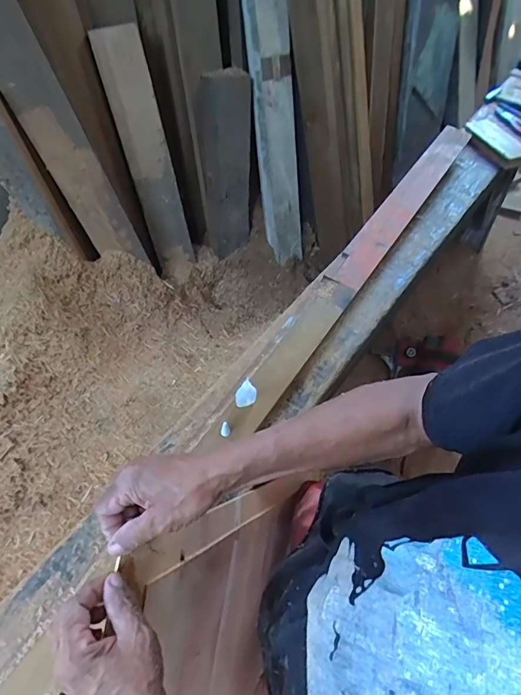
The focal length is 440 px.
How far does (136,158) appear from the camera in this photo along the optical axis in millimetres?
1178

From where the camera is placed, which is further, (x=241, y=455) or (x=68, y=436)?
(x=68, y=436)

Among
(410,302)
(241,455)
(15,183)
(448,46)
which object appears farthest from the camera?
(410,302)

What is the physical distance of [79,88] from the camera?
41.22 inches

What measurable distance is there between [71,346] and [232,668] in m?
0.750

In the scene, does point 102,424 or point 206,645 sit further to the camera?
point 102,424

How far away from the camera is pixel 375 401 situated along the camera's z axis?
0.444 meters

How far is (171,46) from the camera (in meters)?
1.086

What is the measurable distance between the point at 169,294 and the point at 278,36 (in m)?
0.736

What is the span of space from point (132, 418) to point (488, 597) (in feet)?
3.214

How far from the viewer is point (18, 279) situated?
39.18 inches

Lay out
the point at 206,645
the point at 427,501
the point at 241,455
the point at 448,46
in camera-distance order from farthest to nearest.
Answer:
the point at 448,46, the point at 206,645, the point at 241,455, the point at 427,501

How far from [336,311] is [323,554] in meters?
0.529

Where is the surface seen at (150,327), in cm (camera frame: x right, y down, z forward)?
(-31.2, -5.6, 124.0)

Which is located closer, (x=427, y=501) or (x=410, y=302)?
(x=427, y=501)

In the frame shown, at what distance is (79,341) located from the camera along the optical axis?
1.080 metres

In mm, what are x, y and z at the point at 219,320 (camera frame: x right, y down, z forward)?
(-130, -85, 1394)

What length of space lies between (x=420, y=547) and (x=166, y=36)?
1227 mm

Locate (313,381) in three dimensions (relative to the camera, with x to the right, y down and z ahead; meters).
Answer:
(0.101, 0.066, 0.839)

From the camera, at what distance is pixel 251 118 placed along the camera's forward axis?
1221 millimetres

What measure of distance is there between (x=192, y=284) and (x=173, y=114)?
485mm

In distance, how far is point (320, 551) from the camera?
0.464 meters

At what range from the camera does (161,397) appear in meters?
1.132
